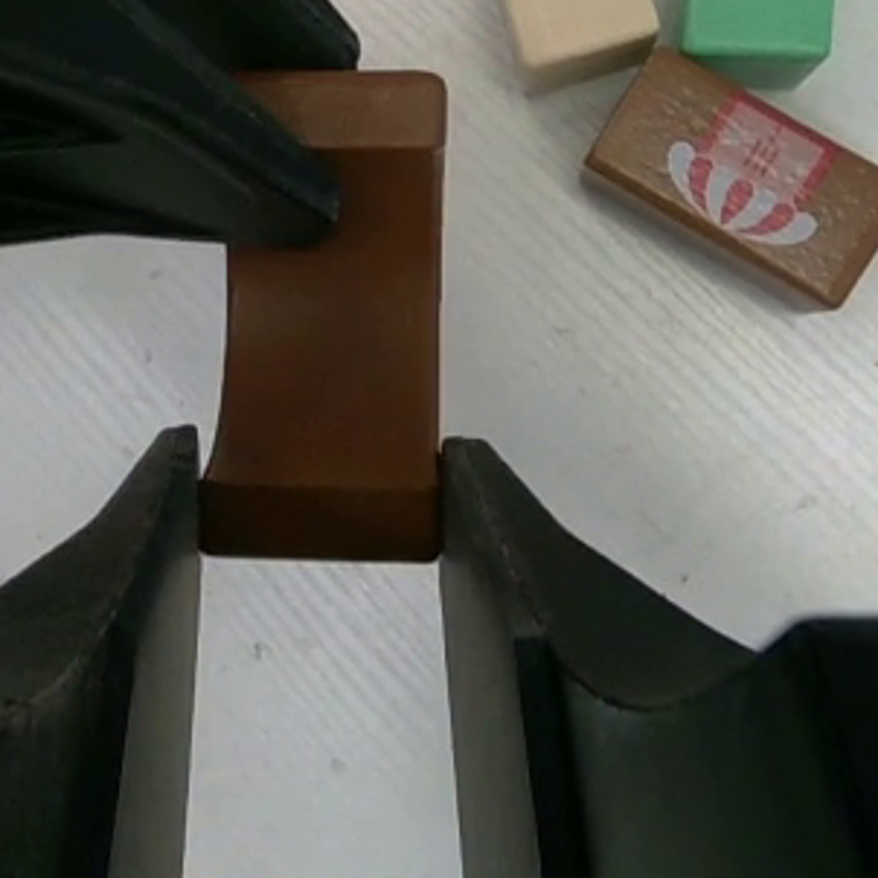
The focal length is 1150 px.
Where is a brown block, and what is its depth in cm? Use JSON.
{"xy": [690, 146], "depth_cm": 23.1}
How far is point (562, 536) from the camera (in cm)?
10.5
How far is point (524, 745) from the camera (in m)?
0.08
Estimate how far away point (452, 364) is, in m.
0.27
